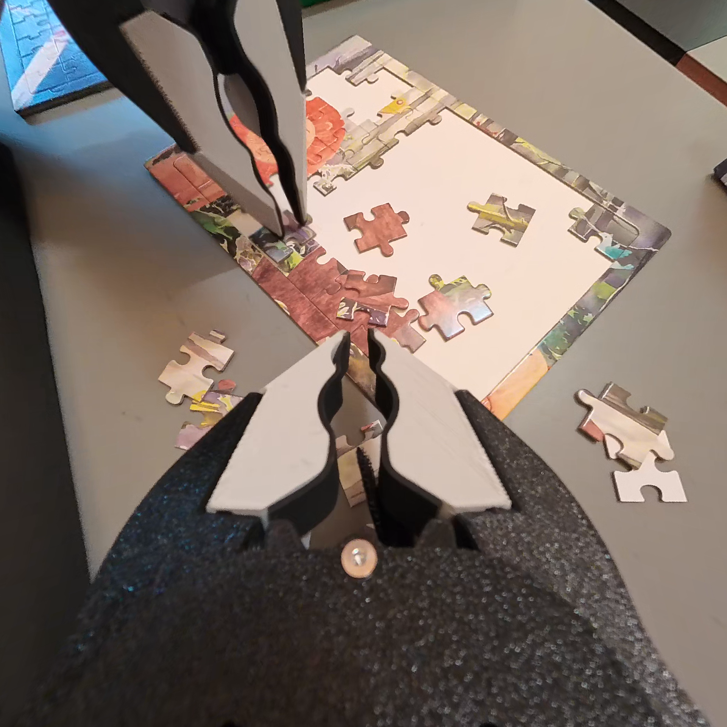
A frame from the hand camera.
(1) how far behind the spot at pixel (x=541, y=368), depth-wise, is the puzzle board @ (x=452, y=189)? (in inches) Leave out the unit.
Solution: 1.7
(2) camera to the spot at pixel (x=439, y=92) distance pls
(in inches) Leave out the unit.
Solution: 9.6
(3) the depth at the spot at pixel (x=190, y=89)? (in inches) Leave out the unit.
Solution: 5.0
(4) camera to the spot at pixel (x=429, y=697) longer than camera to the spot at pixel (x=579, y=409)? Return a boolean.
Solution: False
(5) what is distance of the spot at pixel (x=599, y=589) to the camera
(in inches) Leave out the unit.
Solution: 2.0
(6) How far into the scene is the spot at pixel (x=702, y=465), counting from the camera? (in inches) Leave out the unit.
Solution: 6.0
